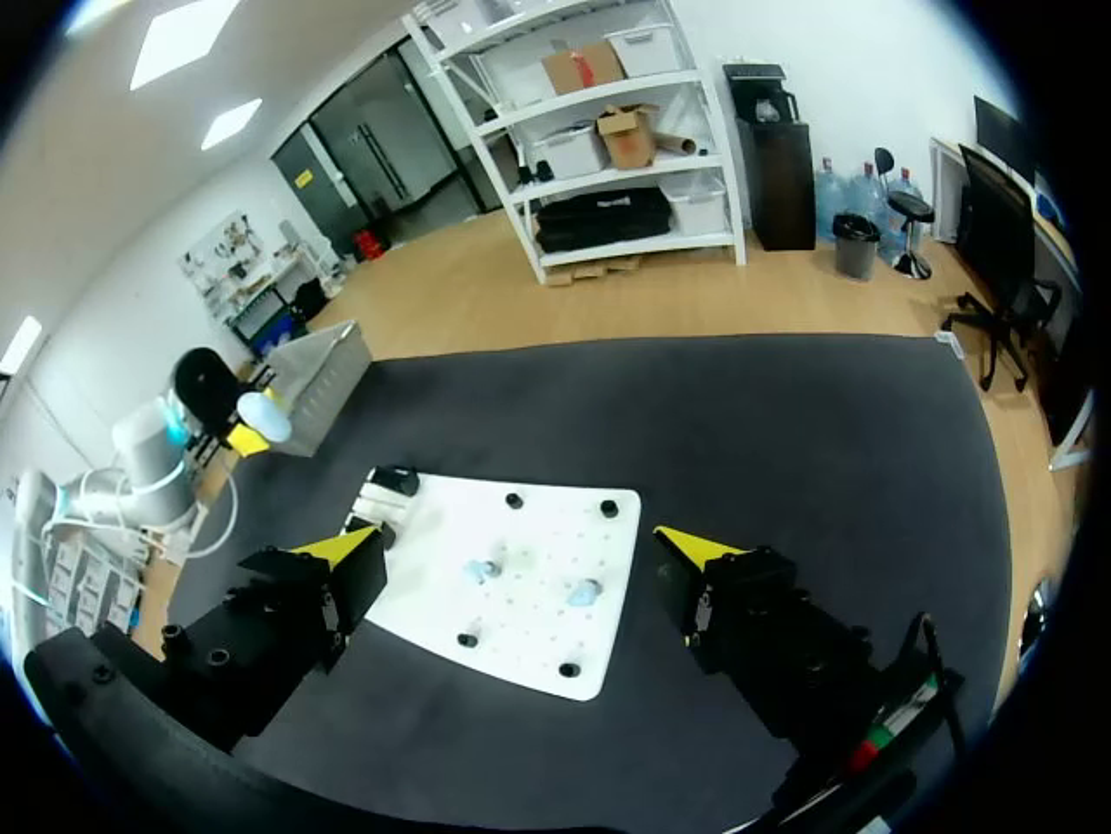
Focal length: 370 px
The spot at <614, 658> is 0.0 centimeters above the work surface.
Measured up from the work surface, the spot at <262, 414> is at 16.9 centimeters.
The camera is 26.1 centimeters above the work surface.
